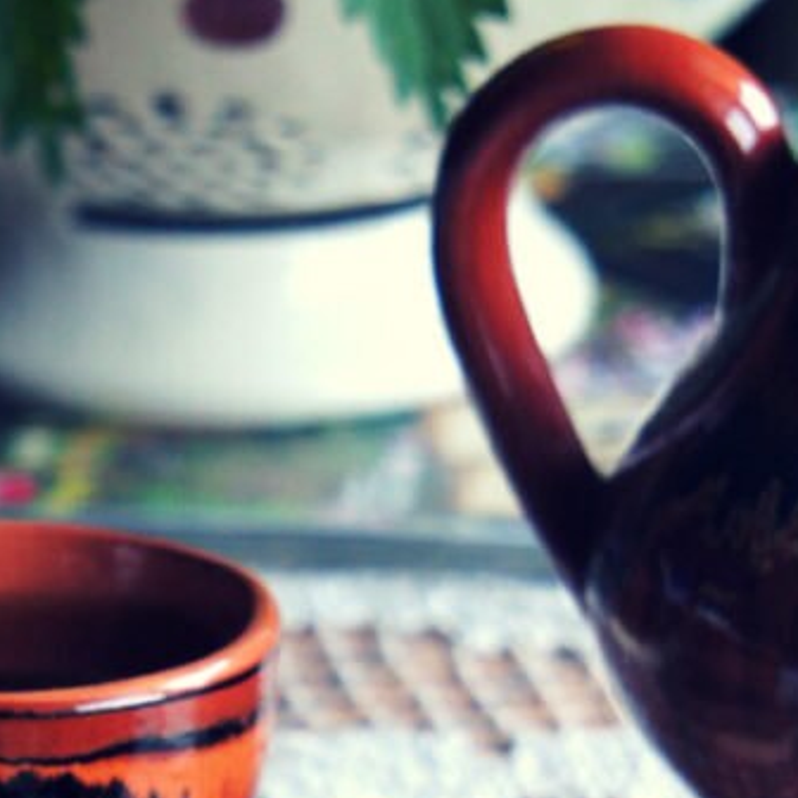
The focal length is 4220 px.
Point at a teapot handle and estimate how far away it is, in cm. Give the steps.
Location: (488, 238)
Edges: (507, 473), (661, 29)
Size in pixels = sqrt((661 - 507)**2 + (473 - 29)**2) = 470 px
Physical size ~ 7.1 cm
Distance from the camera = focal length * physical size / size in pixels = 4220 * 7.1 / 470 = 63.7 cm
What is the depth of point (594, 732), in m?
0.771
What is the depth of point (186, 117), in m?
0.827
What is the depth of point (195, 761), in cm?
59.9
